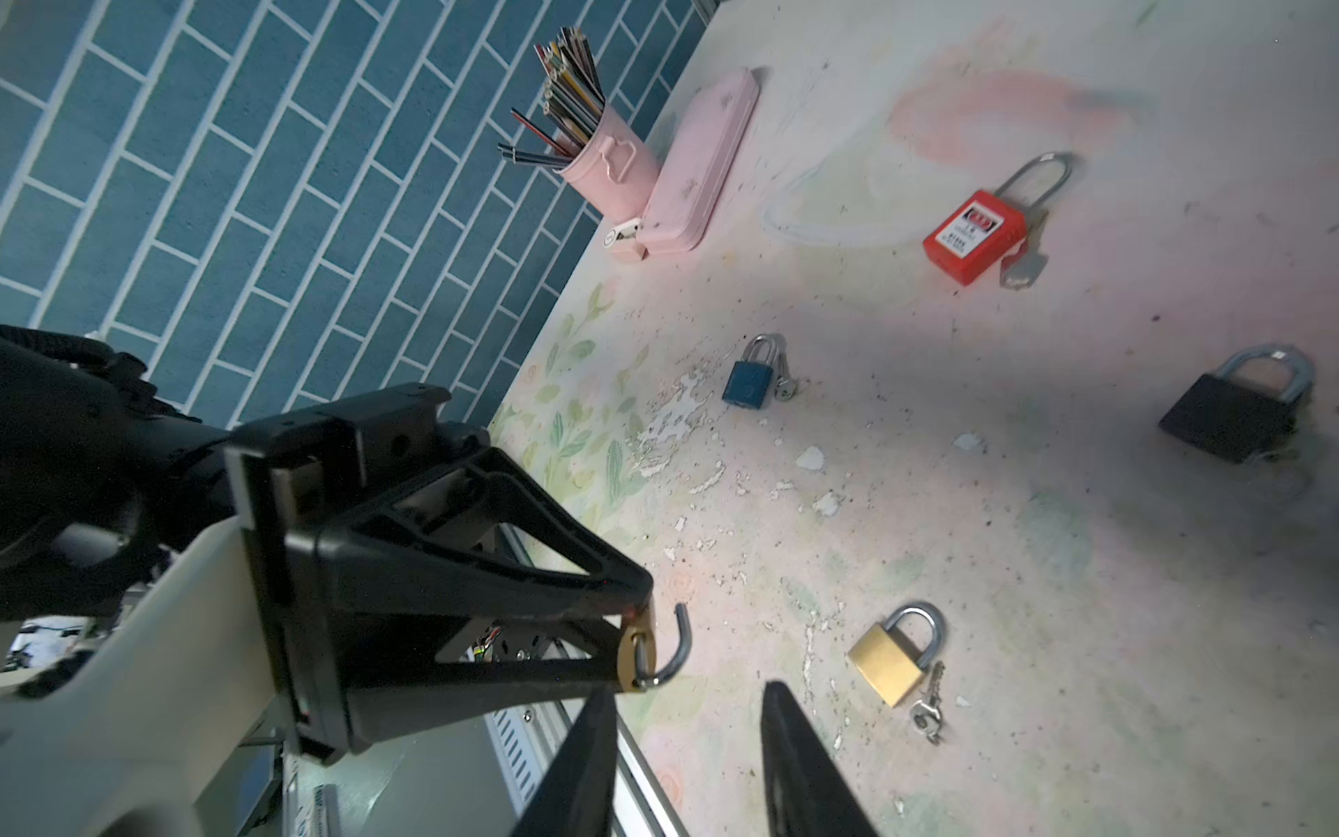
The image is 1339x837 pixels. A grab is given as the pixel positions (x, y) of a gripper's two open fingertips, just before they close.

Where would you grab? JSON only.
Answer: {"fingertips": [[867, 608], [946, 695]]}

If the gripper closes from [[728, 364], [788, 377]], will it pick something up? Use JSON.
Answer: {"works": true}

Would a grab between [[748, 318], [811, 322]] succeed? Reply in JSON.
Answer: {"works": false, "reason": "misses"}

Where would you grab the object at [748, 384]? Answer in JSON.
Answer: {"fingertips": [[719, 382], [782, 402]]}

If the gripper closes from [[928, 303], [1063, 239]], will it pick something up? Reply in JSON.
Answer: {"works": false, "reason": "slips"}

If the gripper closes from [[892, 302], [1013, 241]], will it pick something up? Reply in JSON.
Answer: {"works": false, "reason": "finger_hits_object"}

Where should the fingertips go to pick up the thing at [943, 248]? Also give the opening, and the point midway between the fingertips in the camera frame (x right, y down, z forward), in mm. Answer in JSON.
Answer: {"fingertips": [[930, 283], [1022, 204]], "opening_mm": 68, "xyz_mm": [199, -122, 320]}

